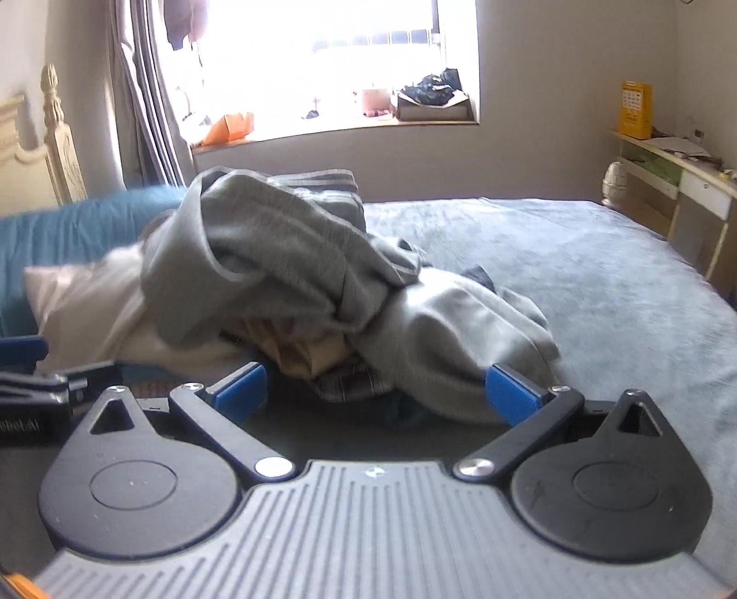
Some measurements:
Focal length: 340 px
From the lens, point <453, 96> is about 61.0 inches away.
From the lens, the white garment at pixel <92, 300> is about 12.2 inches away.
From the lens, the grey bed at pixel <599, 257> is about 23.2 inches away.
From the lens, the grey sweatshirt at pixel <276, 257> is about 11.1 inches away.
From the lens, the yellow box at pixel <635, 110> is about 41.9 inches away.
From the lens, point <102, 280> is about 12.9 inches away.
